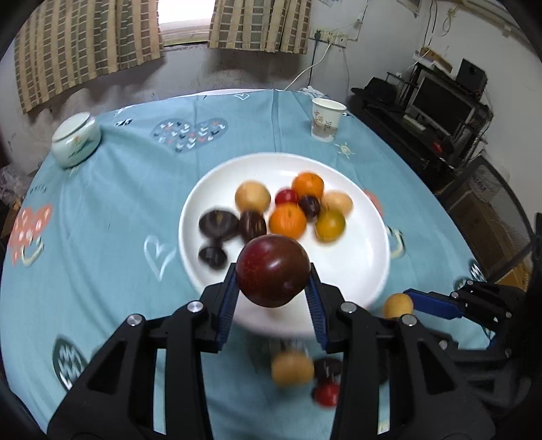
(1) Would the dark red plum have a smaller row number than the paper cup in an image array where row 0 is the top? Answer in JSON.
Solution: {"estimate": "no"}
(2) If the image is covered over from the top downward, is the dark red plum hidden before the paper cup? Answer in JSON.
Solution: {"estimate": "no"}
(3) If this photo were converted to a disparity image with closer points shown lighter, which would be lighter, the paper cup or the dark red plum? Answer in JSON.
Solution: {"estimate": "the dark red plum"}
